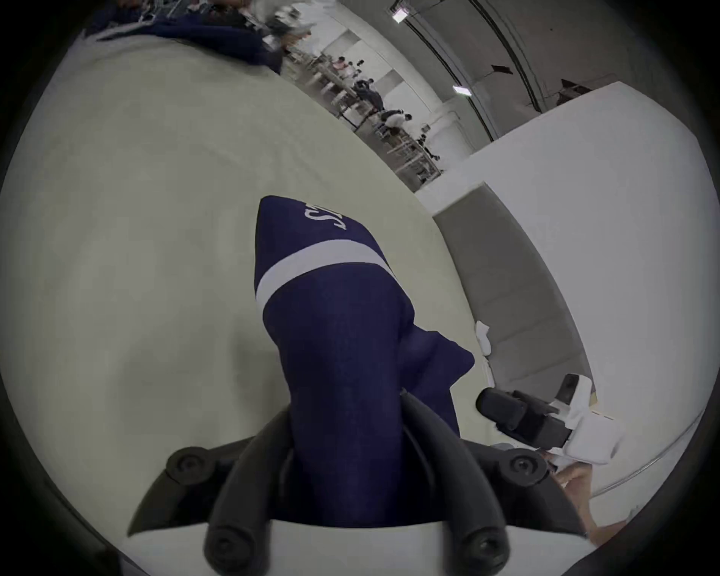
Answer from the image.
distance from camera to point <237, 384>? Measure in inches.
5.0 inches

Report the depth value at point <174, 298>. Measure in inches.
4.5 inches

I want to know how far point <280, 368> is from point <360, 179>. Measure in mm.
479 millimeters

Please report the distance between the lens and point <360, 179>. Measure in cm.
49.5 centimeters

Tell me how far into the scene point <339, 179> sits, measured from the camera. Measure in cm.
40.4 centimeters

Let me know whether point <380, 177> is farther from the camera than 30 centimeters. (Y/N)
Y

